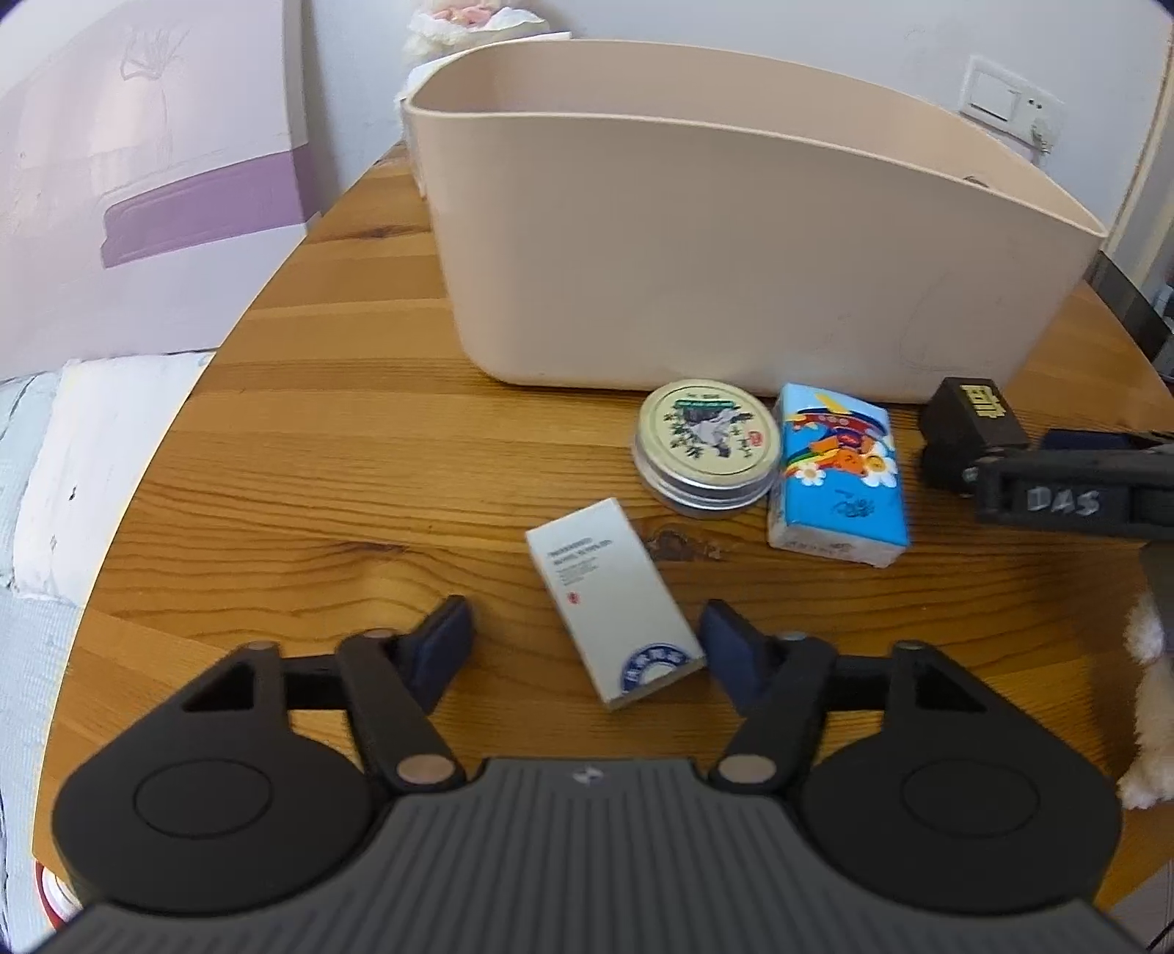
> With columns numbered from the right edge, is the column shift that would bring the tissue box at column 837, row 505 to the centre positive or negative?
positive
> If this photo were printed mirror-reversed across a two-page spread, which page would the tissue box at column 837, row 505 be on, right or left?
left
